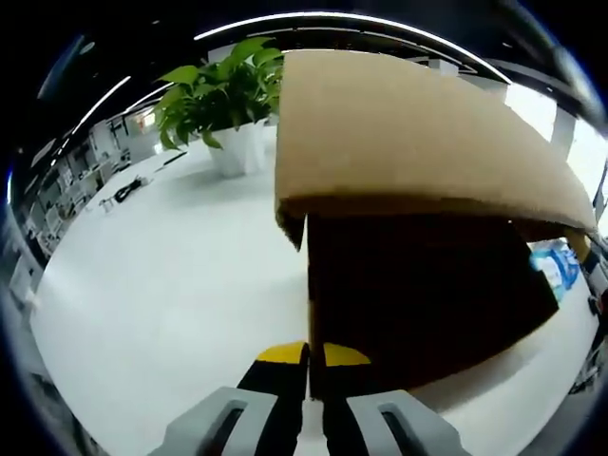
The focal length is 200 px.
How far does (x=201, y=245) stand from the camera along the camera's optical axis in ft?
0.94

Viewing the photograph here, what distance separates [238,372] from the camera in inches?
6.51

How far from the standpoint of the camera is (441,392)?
0.14 metres

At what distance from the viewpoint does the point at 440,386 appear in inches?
5.63

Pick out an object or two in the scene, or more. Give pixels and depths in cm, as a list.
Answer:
- shoe box [418, 304]: 20.2 cm
- white table [162, 285]: 23.3 cm

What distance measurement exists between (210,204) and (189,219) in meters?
0.06

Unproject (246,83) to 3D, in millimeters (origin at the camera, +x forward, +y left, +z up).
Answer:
(273, 131, 324)

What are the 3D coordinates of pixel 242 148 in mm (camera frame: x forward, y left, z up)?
(389, 159, 227)

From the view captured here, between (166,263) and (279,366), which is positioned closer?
(279,366)

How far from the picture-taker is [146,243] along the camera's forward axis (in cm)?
29.5

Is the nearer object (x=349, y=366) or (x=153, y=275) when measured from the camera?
(x=349, y=366)

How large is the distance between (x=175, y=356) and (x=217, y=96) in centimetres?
44.0

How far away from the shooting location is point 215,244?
0.29 metres

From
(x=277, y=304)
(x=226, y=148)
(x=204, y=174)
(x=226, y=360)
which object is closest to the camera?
(x=226, y=360)

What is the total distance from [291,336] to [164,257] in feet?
0.82

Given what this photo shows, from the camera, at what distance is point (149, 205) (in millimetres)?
392

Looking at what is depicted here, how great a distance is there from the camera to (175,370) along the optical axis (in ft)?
0.51

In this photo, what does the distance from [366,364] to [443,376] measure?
157 mm
